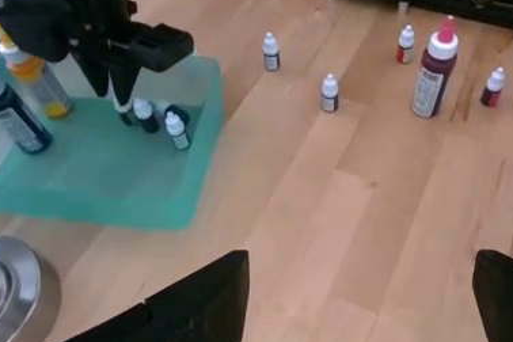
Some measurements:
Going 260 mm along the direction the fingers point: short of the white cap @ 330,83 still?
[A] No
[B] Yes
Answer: [B] Yes
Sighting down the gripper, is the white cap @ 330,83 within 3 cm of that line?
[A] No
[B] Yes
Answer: [B] Yes
